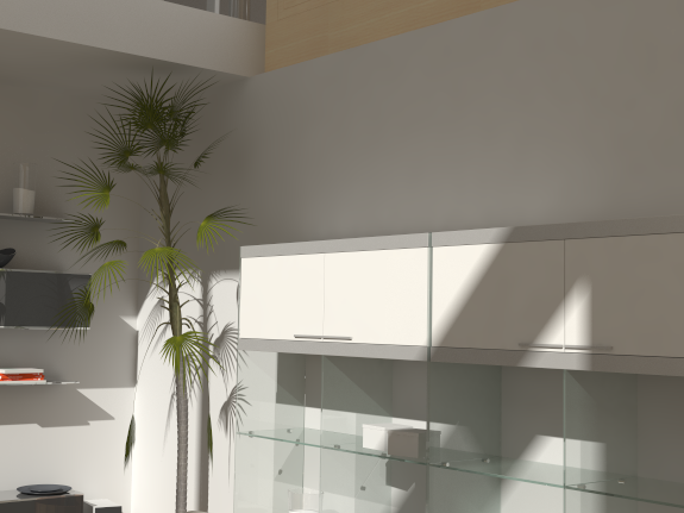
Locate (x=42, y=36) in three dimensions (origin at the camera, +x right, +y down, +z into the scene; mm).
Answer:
(-1378, -1012, 4781)

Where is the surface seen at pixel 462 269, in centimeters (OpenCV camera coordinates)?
(43, 5, 380)

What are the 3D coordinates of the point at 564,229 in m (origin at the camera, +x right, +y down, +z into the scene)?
(0.72, -0.09, 3.47)

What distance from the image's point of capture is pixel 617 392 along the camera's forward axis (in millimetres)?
3622

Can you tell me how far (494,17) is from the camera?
4279 millimetres

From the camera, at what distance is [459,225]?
4362 mm

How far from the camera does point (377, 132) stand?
4.77 metres

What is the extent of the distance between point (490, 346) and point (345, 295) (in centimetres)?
79

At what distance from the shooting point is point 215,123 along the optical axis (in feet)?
18.9

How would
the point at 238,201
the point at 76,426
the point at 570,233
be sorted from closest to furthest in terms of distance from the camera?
1. the point at 570,233
2. the point at 238,201
3. the point at 76,426

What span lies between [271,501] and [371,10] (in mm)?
2355

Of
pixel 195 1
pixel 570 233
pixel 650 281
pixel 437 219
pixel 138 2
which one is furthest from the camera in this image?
pixel 195 1

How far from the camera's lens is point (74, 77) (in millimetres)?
5617

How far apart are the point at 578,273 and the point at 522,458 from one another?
96cm

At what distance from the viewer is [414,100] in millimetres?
4603

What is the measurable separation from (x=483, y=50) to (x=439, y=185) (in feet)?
1.91

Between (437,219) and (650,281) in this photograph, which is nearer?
(650,281)

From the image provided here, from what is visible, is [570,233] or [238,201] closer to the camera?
[570,233]

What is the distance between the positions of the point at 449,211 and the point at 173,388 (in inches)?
89.9

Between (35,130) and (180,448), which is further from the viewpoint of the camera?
(35,130)

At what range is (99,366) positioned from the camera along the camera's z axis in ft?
20.1

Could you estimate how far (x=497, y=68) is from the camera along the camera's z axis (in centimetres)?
425

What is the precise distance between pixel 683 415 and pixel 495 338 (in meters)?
0.66
